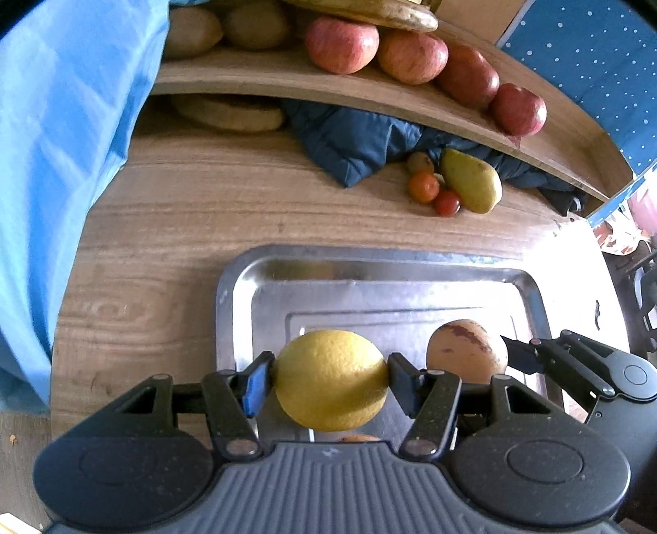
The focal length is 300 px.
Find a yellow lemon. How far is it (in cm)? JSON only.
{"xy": [331, 375], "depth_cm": 12.0}
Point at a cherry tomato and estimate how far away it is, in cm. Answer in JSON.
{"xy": [448, 203], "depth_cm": 26.6}
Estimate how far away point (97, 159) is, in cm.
14.1
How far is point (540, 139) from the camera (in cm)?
30.5
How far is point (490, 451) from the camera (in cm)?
5.1
